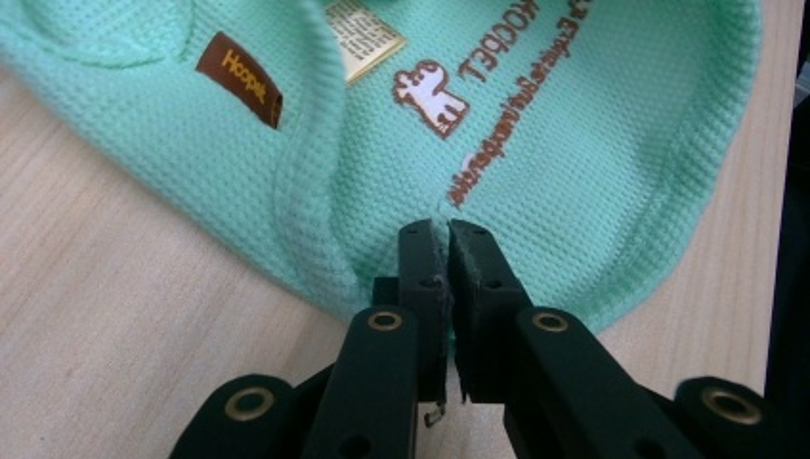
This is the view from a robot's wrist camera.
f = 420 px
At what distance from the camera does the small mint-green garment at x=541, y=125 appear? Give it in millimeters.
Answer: Approximately 121 mm.
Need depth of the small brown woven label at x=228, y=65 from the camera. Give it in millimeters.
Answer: About 101 mm from the camera.
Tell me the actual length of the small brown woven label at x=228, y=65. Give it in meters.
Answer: close to 0.024 m
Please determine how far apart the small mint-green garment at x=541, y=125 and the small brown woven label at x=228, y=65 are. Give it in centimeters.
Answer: Close to 8.6 cm.
